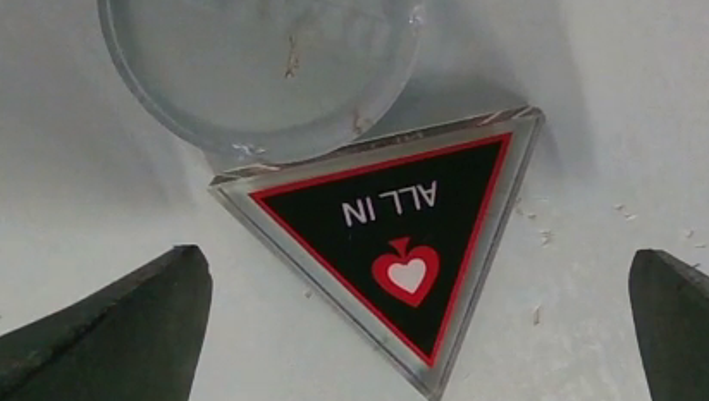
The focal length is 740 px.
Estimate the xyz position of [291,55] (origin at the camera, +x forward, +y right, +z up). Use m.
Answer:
(0.152, -0.012, 0.030)

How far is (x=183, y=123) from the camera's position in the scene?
15.7 cm

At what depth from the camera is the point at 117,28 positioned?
152mm

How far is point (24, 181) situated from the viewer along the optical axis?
0.541 feet

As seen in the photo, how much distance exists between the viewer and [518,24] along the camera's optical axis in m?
0.15

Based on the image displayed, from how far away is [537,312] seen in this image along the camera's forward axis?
0.17 meters

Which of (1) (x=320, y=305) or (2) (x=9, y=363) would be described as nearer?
(2) (x=9, y=363)

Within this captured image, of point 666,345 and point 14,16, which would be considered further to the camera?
point 14,16

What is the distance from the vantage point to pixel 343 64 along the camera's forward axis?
152 mm

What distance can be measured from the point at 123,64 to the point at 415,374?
0.304ft

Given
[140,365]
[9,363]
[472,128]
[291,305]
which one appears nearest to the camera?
[9,363]

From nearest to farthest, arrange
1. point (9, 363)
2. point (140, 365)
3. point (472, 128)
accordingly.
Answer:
point (9, 363)
point (140, 365)
point (472, 128)

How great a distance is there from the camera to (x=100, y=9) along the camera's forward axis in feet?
0.50

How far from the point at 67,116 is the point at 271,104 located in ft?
0.14

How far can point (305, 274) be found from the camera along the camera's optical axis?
165 mm

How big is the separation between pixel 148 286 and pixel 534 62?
8.9 centimetres

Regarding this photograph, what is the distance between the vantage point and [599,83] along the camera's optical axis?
15.5cm

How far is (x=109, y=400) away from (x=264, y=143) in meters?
0.07

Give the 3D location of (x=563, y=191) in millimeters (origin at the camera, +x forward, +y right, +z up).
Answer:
(162, 47, 2)

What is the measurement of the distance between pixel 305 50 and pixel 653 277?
8.1cm

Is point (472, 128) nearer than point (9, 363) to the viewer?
No

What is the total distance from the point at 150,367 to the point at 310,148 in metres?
0.06

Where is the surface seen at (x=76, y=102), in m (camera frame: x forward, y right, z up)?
(0.159, -0.057, 0.021)
